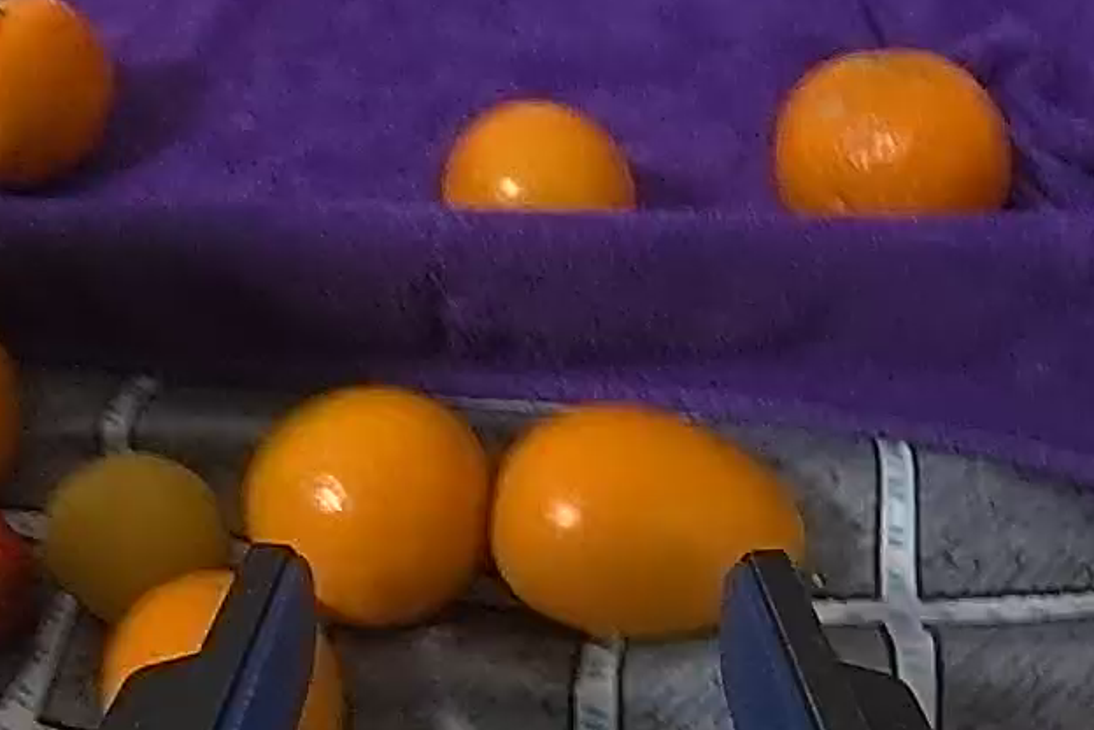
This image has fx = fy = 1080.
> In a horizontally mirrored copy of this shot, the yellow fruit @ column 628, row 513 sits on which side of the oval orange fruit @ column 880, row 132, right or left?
right
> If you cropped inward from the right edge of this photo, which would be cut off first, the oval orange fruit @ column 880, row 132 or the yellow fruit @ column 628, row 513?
the oval orange fruit
